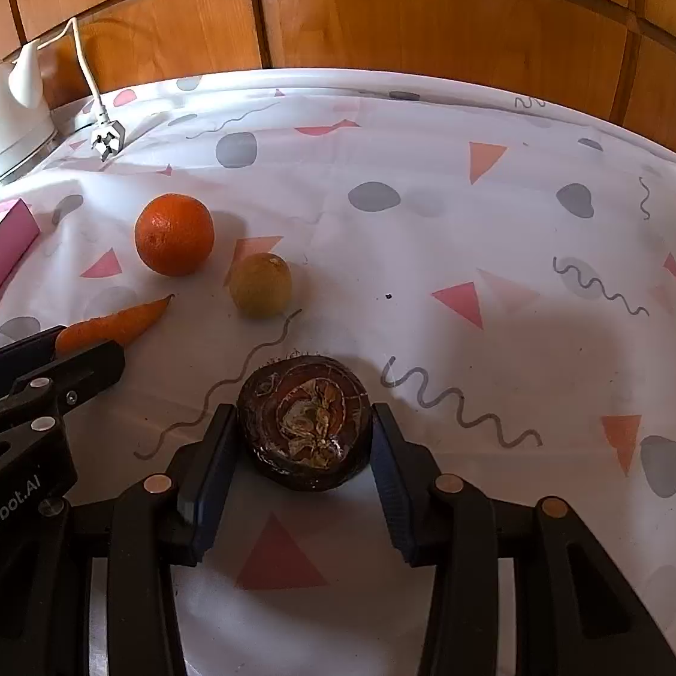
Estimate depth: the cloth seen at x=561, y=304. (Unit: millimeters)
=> 145 millimeters
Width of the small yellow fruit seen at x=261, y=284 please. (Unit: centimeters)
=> 2.6 centimeters
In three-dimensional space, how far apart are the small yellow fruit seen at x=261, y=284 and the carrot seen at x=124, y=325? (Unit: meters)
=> 0.061 meters
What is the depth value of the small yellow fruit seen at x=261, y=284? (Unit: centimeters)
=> 14.4 centimeters
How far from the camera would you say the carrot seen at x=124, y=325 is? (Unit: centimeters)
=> 14.3 centimeters
